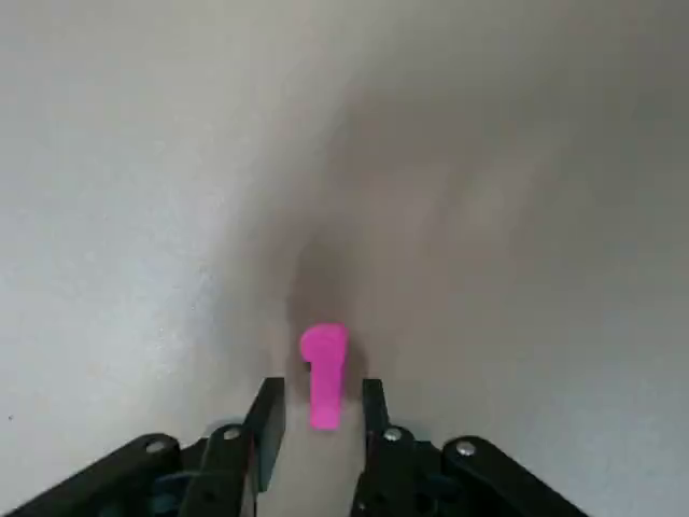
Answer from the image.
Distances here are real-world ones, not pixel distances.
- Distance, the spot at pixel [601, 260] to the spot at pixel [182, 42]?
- 16.7 centimeters
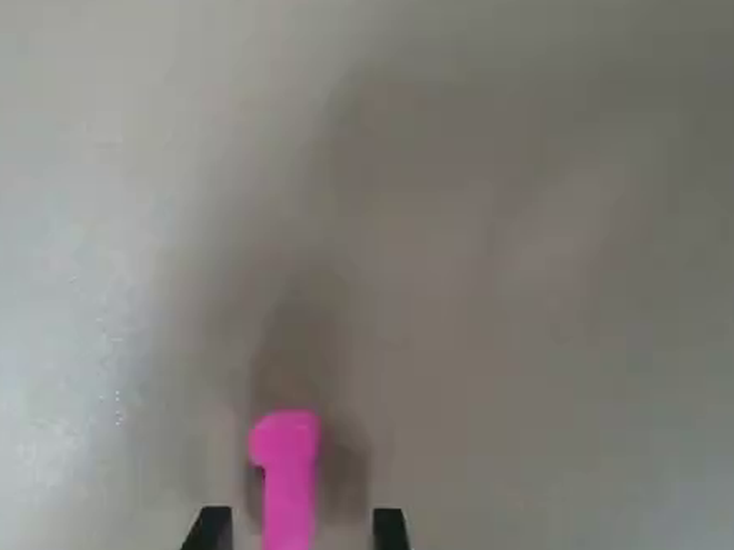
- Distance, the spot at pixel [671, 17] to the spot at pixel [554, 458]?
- 10.5 centimeters
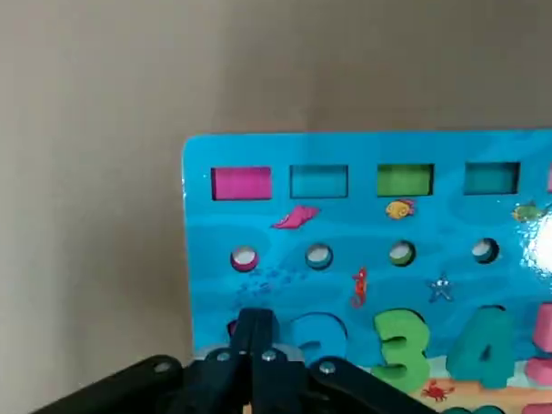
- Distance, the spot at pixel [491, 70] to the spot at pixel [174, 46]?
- 13.5 centimeters
